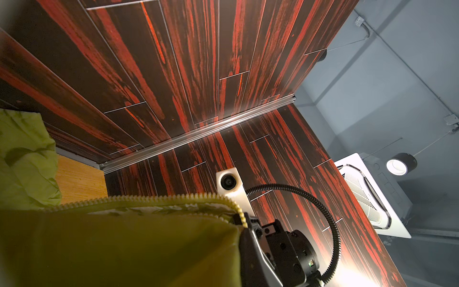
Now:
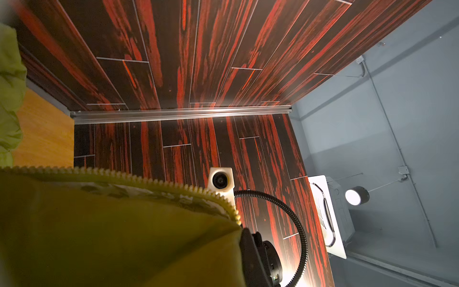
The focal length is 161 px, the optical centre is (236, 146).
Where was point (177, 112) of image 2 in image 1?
[186, 136]
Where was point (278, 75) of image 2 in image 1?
[267, 69]
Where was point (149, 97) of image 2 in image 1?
[157, 131]
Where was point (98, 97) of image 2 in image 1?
[116, 146]
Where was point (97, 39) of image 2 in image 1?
[99, 98]
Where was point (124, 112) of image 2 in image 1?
[142, 151]
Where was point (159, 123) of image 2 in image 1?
[173, 151]
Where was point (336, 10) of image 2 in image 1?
out of view
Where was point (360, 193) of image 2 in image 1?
[404, 160]
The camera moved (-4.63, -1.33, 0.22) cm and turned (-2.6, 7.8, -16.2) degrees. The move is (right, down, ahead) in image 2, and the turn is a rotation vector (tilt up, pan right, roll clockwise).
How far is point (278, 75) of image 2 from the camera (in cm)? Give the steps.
In image 1: (267, 69)
Lens distortion: small, but non-square pixels can throw off triangulation
Estimated depth ≈ 58.7 cm
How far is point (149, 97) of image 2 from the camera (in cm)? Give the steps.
In image 1: (157, 131)
Lens distortion: small
Without the rotation = (157, 131) rotated by (2.6, -7.8, 16.2) degrees = (136, 96)
Parallax in x = 136 − 149 = -13 px
Pixels from centre = 136 − 236 = -100 px
Depth = (focal length × move right − pixels from centre × move ahead) ÷ parallax = (161 × (-4.63) − (-100) × 0.22) ÷ (-13) = (-745.43 − (-22)) ÷ (-13) = -723.43 ÷ (-13) = 55.6 cm
